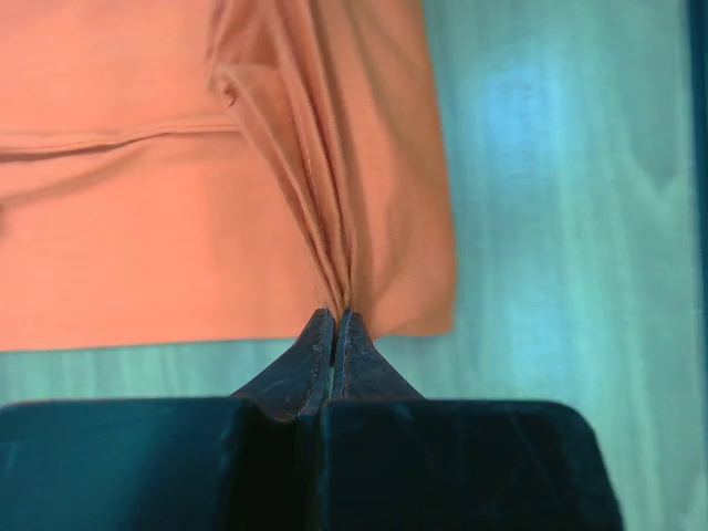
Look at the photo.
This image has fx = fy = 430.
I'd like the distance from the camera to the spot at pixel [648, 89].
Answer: 20.5 centimetres
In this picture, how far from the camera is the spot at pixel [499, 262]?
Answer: 21.7 centimetres
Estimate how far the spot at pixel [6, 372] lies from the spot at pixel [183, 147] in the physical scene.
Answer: 17.2 centimetres
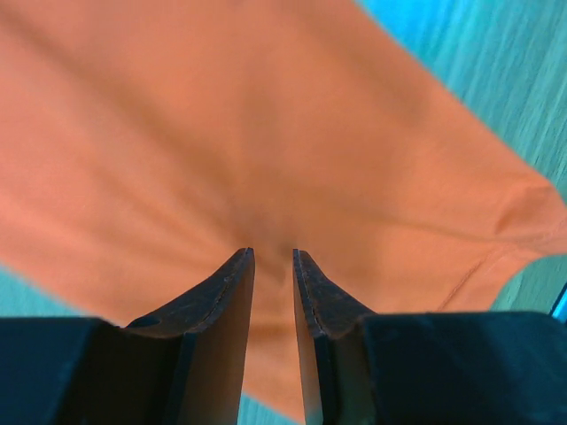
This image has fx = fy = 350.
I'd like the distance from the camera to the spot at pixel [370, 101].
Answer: 15.1 centimetres
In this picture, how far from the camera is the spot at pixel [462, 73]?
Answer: 14.7 centimetres
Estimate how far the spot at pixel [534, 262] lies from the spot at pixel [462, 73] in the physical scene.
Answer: 10.7 centimetres
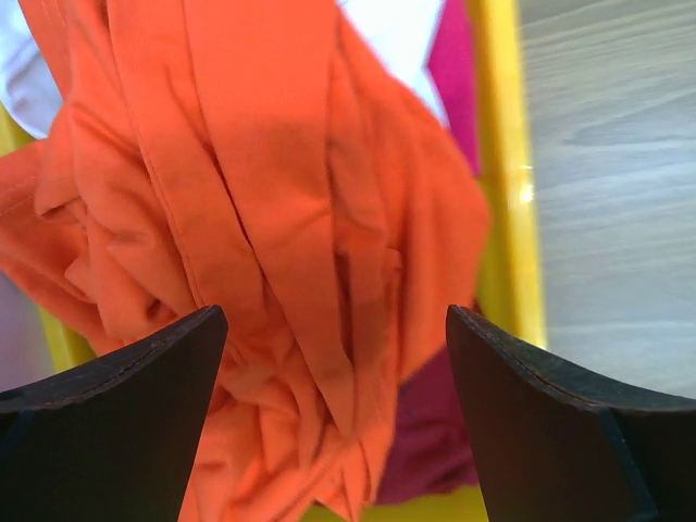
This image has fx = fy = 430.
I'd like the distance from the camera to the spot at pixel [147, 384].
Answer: 9.4 centimetres
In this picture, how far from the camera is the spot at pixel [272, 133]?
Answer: 15.8 centimetres
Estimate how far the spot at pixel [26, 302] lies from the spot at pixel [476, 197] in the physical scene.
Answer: 22.4 centimetres
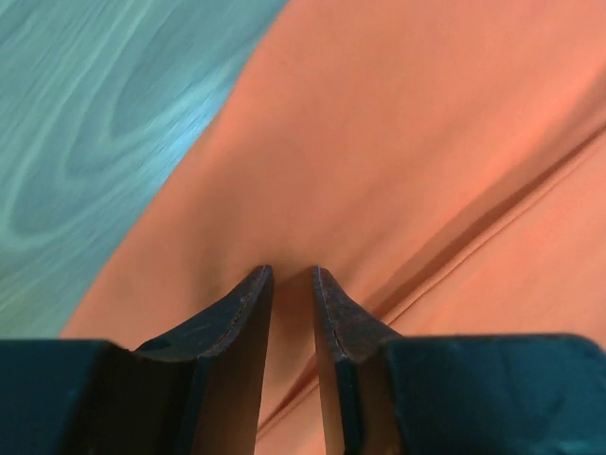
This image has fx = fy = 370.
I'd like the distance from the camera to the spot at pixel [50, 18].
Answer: 11.7 centimetres
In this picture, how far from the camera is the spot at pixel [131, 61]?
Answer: 12.3 centimetres
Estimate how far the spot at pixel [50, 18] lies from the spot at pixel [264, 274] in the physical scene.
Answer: 10.8 centimetres
